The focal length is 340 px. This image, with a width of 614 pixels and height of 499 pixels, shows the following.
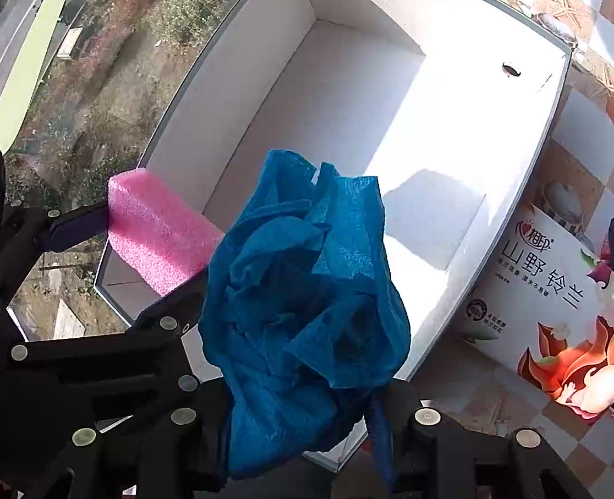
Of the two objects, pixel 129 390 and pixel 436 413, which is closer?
pixel 436 413

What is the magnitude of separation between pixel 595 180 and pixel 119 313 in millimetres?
370

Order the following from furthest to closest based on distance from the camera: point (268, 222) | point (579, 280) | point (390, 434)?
point (579, 280), point (268, 222), point (390, 434)

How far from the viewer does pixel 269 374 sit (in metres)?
0.084

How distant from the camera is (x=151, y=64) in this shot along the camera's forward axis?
52.07 inches

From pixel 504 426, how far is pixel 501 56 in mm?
284

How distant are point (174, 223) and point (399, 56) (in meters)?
0.222

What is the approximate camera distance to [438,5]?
0.560 ft

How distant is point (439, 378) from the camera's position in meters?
0.237

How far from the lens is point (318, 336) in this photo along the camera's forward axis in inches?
3.15

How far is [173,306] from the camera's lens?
5.18 inches

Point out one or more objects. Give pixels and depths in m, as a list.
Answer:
- crumpled blue cloth (305, 307): 0.086 m

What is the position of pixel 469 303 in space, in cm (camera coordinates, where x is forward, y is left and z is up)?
(17.6, -9.2, -3.0)

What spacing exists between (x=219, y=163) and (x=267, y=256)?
0.208 m

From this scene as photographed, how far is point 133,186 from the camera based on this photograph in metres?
0.154

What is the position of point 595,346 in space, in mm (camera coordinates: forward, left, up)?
(146, -178, -57)

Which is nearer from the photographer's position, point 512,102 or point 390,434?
point 390,434

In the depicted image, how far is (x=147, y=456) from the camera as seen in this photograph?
2.33 inches
